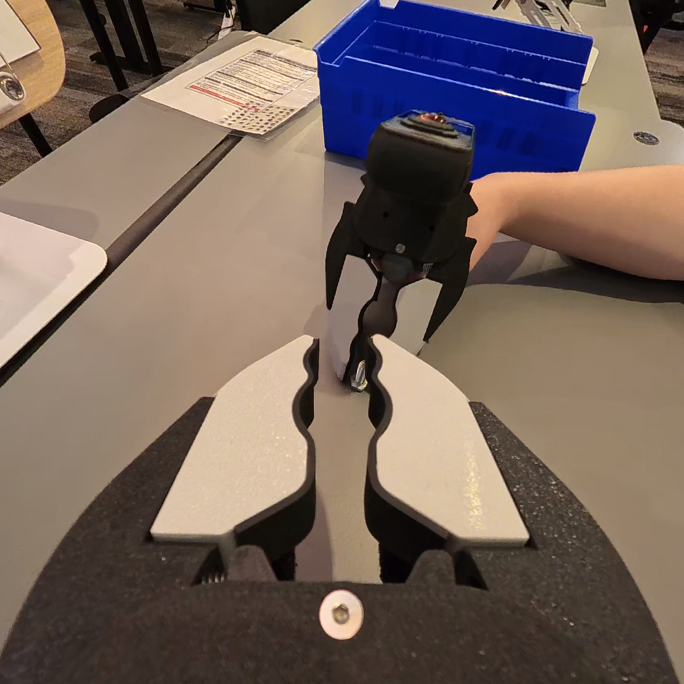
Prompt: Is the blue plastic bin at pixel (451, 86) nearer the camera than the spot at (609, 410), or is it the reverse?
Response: The spot at (609, 410)

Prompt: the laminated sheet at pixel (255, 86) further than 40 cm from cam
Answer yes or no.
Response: Yes

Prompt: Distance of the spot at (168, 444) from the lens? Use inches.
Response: Roughly 3.1 in

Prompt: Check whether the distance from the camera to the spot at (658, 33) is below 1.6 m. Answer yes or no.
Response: No

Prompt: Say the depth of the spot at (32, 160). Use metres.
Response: Roughly 1.650 m

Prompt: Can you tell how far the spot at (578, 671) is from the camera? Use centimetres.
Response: Roughly 4.2 cm

